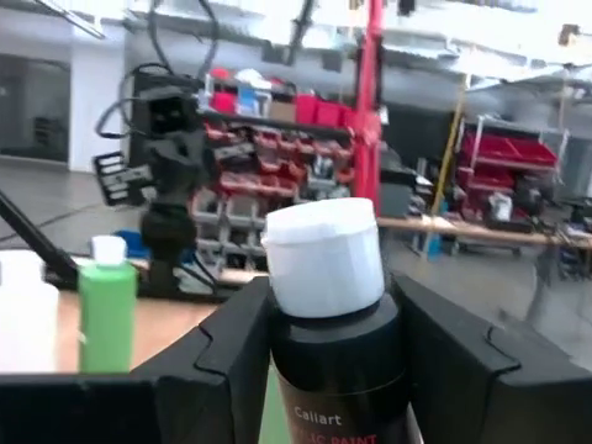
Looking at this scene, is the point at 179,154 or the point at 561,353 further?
the point at 561,353

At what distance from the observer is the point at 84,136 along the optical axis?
4.961m

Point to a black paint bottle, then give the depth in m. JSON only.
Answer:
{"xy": [333, 333], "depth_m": 0.082}

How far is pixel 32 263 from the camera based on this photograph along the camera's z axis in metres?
0.301

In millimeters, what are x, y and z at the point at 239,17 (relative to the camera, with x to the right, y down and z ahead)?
(-643, -2332, 4548)

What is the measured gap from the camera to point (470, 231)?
230.4 centimetres

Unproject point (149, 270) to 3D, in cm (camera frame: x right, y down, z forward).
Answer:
(-23.7, 7.9, 64.0)

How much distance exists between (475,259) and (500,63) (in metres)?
2.305

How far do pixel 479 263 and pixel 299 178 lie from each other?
3.121 m

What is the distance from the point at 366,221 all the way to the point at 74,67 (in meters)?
5.754

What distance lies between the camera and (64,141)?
16.124 ft

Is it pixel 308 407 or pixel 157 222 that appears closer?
pixel 308 407

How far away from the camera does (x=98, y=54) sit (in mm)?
4812

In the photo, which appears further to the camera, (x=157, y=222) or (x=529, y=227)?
(x=529, y=227)

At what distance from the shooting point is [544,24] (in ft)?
14.201

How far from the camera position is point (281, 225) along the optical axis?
0.276 ft

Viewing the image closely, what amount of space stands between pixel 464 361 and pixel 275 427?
263 millimetres

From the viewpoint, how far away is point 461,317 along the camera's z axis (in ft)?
0.256
